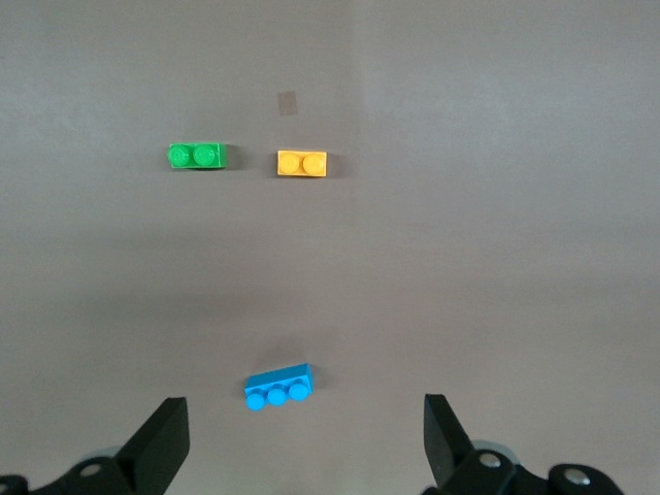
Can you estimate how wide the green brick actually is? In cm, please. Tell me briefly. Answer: Best guess: 3.2 centimetres.
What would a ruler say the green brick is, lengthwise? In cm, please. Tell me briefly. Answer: About 7.2 centimetres.
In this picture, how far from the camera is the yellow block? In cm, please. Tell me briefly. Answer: About 51.5 centimetres.
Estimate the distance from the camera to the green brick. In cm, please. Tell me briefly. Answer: Looks like 49.7 centimetres.
